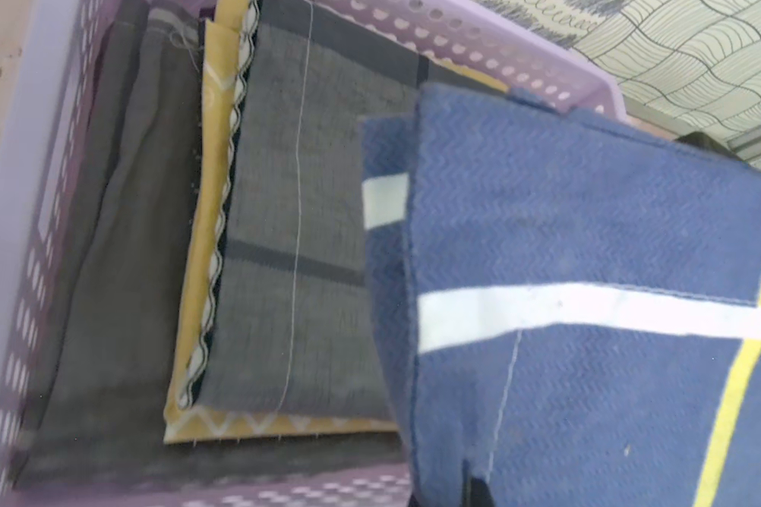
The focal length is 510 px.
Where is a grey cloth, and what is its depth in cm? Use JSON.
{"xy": [292, 355], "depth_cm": 19.8}
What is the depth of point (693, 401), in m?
0.122
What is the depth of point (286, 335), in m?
0.198
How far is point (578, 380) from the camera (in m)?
0.102
